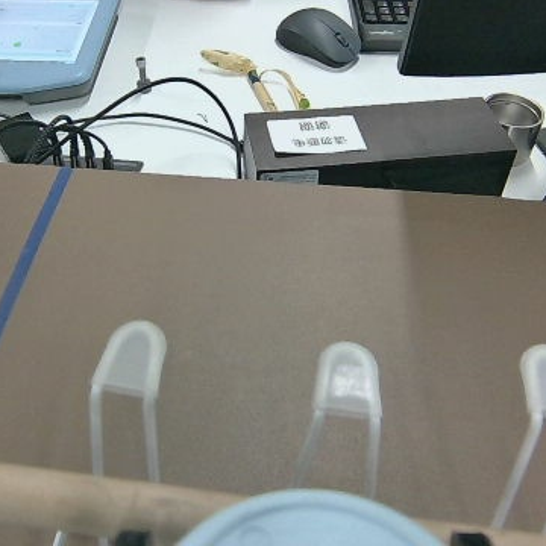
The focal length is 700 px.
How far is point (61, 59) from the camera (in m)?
0.765
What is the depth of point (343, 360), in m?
0.220
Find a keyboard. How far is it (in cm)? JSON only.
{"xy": [381, 11], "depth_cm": 87.6}
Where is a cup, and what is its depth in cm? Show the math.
Pixel: (519, 114)
Edge pixels: (508, 92), (532, 148)
Span in pixels = sqrt((532 - 508)^2 + (148 - 92)^2) = 61 px
True span: about 6.1 cm
Distance = focal length * true span / span in pixels = 700 * 6.1 / 61 = 70.0 cm
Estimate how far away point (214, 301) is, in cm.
43.3
